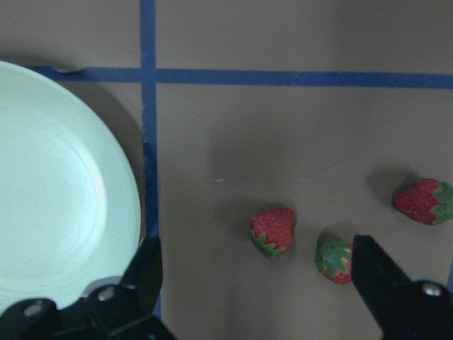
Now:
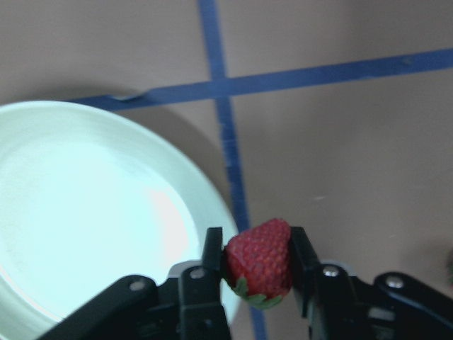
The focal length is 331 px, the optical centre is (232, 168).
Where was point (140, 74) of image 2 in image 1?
[80, 52]
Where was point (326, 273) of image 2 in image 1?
on the gripper
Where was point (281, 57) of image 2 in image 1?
[200, 58]
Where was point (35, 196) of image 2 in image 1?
out of view
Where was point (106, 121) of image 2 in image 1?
[42, 85]
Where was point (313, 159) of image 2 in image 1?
[219, 146]
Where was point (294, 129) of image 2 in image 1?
[206, 118]
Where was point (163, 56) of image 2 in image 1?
[102, 40]
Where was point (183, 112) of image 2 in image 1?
[114, 90]
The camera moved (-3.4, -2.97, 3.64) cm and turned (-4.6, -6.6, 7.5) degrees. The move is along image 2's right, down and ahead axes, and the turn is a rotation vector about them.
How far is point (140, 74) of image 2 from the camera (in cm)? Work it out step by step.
In image 1: (80, 52)
Lens distortion: small
Corrected for the turn = (80, 52) rotated by (4.6, 6.6, -7.5) degrees = (105, 46)
Parallax in x = 105 − 140 = -35 px
Pixels from centre = 105 − 232 = -127 px
Depth = (focal length × move right − pixels from centre × move ahead) / parallax = (331 × (-3.4) − (-127) × 3.64) / (-35) = (-1125.4 − (-462.28)) / (-35) = -663.12 / (-35) = 18.9 cm
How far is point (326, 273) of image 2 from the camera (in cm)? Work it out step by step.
In image 1: it moves with the camera, so can't triangulate
Depth by eye ≈ 11.2 cm
